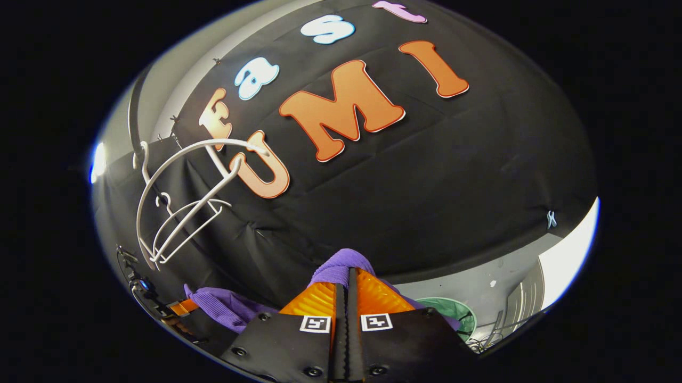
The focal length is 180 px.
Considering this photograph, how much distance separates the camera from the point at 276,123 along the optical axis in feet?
1.900

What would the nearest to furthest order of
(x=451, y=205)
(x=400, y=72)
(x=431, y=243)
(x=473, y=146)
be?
1. (x=400, y=72)
2. (x=473, y=146)
3. (x=451, y=205)
4. (x=431, y=243)

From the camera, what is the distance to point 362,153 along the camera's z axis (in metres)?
0.604

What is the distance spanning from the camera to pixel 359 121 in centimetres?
53.7

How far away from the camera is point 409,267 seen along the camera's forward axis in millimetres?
947

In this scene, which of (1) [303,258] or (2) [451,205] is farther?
(1) [303,258]

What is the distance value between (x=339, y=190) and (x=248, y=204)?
517 mm

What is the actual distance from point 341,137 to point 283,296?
1.229m

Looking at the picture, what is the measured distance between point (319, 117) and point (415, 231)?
0.705 m

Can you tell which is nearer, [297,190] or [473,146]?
[473,146]

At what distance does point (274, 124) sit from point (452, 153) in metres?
0.700

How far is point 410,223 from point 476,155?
1.501 feet

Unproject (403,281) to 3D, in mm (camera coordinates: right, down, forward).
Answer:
(427, 677, 1007)

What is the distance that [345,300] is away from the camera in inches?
3.53

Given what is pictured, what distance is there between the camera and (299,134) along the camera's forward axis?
1.946 ft

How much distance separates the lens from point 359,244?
2.847 feet

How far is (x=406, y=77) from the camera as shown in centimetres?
42.4

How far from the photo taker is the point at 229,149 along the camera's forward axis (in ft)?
2.190

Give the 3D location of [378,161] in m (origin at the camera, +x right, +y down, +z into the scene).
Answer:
(0.135, -0.143, 0.613)

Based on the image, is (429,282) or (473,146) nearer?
(473,146)

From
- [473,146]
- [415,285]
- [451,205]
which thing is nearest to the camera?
[473,146]

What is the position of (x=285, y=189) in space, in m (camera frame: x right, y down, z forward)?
(-0.251, -0.034, 0.726)

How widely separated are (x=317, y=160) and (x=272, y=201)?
35.7 centimetres
